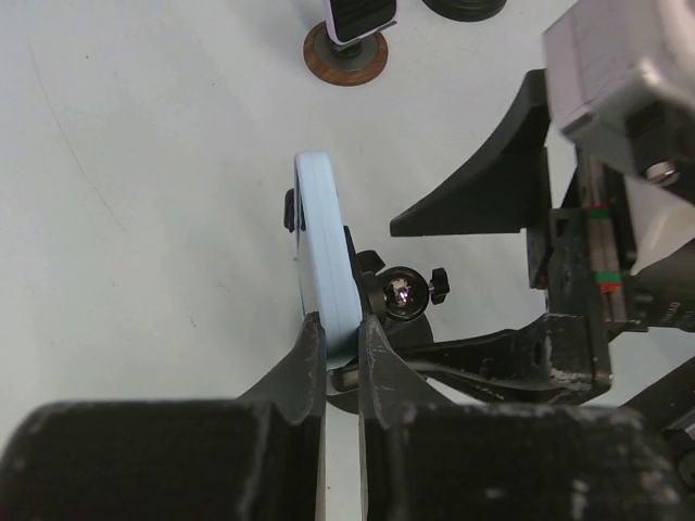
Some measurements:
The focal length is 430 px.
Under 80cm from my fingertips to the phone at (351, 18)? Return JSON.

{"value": true}

